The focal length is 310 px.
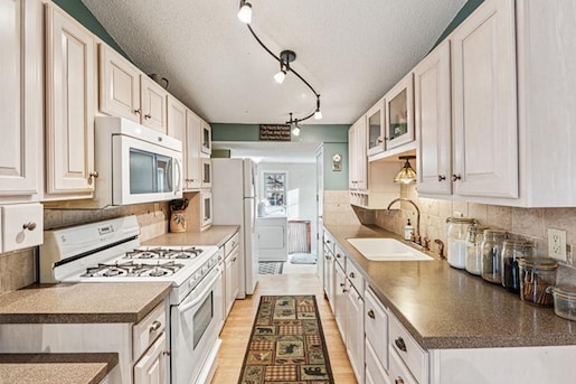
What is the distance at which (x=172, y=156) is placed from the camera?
87.0 inches

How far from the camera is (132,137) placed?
167 cm

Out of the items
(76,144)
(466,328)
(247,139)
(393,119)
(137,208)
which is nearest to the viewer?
(466,328)

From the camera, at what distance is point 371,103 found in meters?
3.48

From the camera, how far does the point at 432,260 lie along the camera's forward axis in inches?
79.5

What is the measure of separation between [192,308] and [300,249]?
5.34m

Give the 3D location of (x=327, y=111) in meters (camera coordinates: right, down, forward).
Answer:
(0.48, -0.97, 3.74)

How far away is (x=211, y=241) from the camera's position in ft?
9.17

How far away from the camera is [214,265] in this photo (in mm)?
2353

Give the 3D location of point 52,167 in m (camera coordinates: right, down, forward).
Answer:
(-0.95, -0.10, 1.27)

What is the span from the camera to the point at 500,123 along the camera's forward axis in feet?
3.66

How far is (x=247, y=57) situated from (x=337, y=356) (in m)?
2.56

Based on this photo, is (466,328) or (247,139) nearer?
(466,328)

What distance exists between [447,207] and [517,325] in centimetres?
120

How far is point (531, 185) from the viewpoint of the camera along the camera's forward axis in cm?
103

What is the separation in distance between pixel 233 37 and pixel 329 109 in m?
1.63

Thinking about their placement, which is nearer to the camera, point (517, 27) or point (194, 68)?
point (517, 27)

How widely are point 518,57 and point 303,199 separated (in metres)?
6.62

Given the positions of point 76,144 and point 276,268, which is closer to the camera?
point 76,144

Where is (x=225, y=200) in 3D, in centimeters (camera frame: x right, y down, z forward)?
(-79, 11, 396)

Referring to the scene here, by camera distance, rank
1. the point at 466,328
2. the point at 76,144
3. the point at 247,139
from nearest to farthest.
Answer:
the point at 466,328
the point at 76,144
the point at 247,139

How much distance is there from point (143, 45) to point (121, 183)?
140 centimetres

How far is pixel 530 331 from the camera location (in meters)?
1.00
